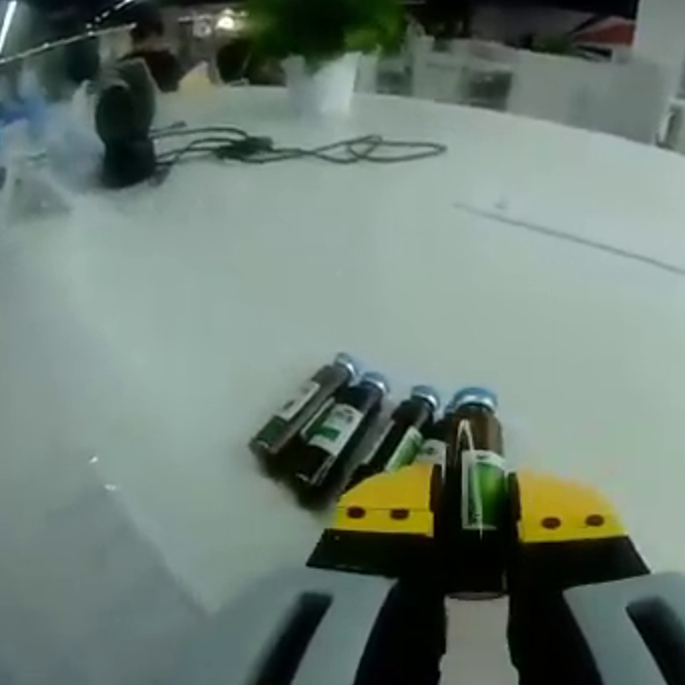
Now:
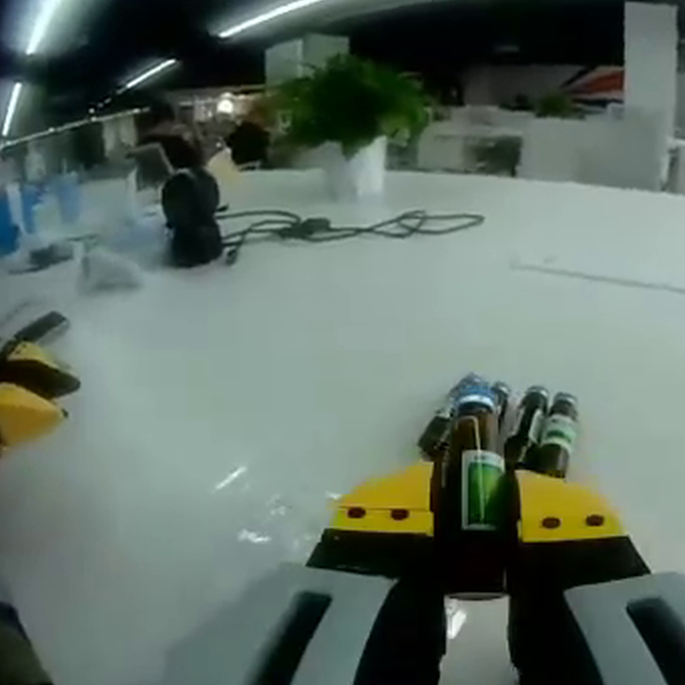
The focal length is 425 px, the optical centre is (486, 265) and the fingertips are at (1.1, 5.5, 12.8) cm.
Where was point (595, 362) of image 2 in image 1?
[551, 331]
